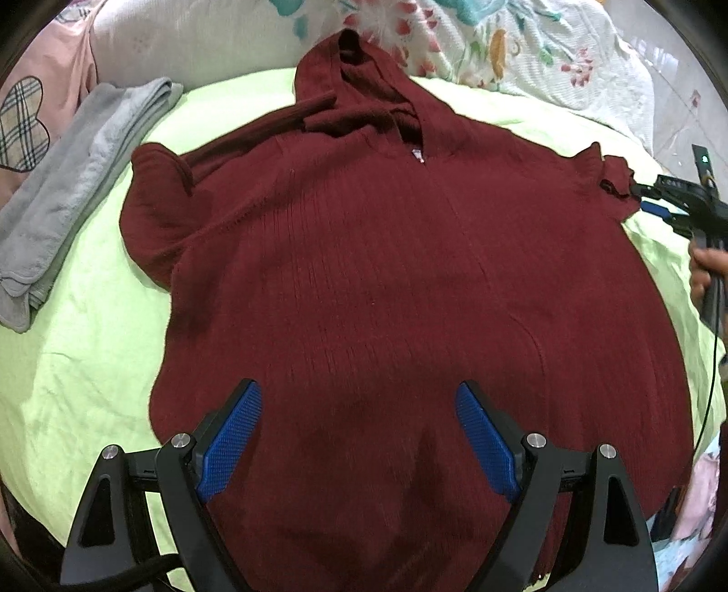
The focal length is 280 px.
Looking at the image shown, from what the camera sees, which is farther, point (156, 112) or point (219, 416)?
point (156, 112)

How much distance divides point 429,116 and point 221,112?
0.311 meters

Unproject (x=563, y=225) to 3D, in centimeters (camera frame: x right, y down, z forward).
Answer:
(22.3, -8.7, 23.6)

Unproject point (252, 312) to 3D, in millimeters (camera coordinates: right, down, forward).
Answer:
(-71, 4, 179)

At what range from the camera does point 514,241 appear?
8.89 inches

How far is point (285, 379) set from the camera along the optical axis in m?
0.147

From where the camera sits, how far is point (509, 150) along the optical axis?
296mm

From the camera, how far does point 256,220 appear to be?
0.215 m

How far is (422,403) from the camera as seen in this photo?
140mm

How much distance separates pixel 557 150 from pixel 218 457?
53.4 cm

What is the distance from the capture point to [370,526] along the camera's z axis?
0.115 m

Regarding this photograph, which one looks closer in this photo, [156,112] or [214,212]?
[214,212]

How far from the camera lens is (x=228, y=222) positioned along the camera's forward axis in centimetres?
20.2

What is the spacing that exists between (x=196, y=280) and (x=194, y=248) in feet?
0.088

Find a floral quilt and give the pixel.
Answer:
(523, 55)

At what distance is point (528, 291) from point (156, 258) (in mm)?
297

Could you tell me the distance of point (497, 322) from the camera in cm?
16.9

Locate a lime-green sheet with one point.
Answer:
(91,364)

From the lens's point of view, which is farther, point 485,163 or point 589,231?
point 485,163
